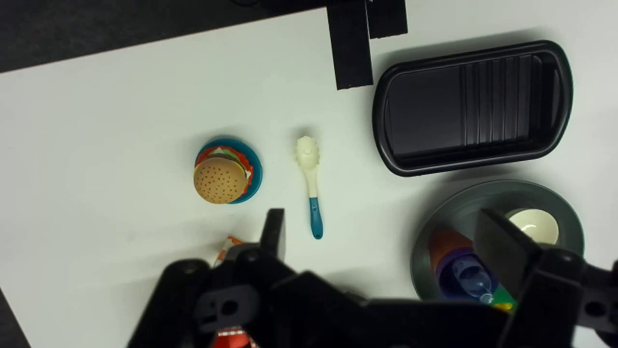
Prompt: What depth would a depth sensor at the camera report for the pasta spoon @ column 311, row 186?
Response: 519 mm

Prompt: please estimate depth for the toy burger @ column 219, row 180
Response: 460 mm

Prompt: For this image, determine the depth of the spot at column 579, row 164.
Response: 517 mm

